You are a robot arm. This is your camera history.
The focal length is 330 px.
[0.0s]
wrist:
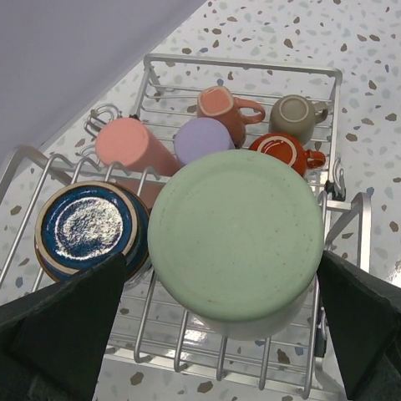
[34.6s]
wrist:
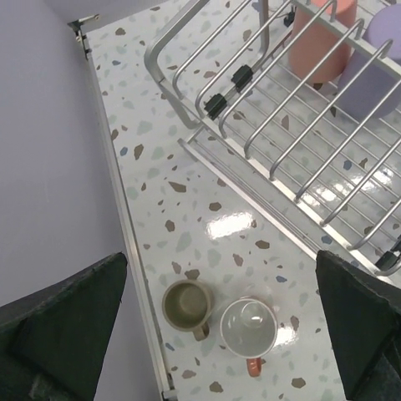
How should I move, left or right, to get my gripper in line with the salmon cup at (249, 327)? Right
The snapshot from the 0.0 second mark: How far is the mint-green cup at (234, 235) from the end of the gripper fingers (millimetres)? Approx. 37 millimeters
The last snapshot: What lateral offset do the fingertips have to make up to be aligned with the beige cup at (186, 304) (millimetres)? 69 millimeters left
